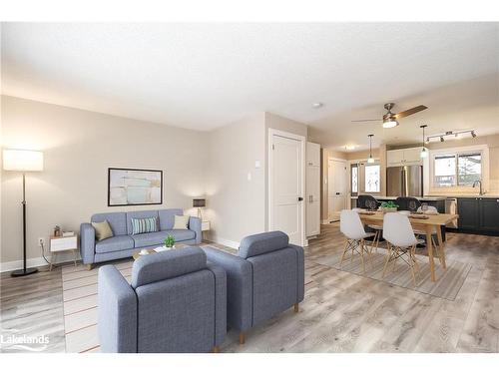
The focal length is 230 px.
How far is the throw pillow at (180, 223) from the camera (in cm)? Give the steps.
Edges: (174, 222), (188, 222)
Physical span ≈ 28.0 cm
Apparent span = 188 − 174 = 14 px
Distance = focal length × physical span ÷ apparent span = 230 × 28.0 ÷ 14 = 460.0 cm
